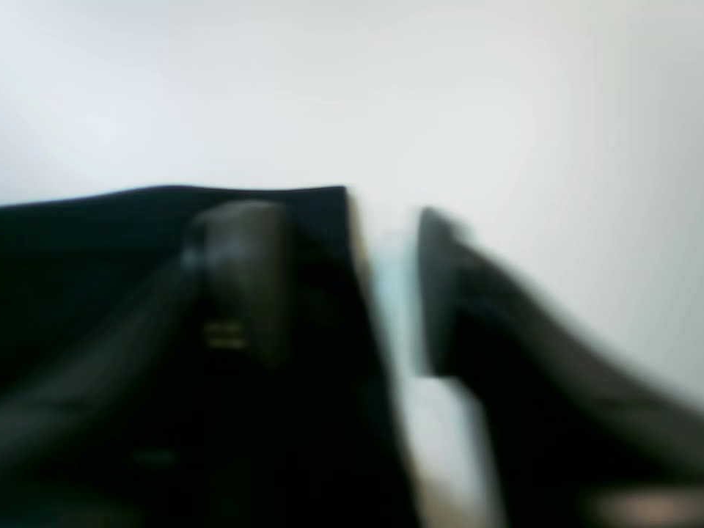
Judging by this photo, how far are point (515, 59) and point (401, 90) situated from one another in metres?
0.04

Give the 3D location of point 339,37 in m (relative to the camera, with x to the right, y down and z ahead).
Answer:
(-0.004, -0.067, 0.119)

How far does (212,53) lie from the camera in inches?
4.53

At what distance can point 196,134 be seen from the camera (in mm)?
114

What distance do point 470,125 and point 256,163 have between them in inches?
2.56

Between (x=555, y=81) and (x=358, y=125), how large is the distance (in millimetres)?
63

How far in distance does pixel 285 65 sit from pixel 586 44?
0.09 m

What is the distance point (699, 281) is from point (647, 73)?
0.07 meters

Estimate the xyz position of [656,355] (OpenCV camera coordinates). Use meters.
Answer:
(0.095, 0.029, 0.126)

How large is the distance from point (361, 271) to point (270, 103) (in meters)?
0.06

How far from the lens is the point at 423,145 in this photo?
12.1 cm

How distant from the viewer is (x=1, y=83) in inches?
4.31

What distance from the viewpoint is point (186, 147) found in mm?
114

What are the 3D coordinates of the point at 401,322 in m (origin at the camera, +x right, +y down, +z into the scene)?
(0.013, 0.016, 0.109)

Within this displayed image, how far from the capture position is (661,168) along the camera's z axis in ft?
0.42

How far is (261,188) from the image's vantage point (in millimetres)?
116

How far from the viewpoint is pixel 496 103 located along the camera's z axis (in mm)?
123

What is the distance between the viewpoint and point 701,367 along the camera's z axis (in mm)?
128
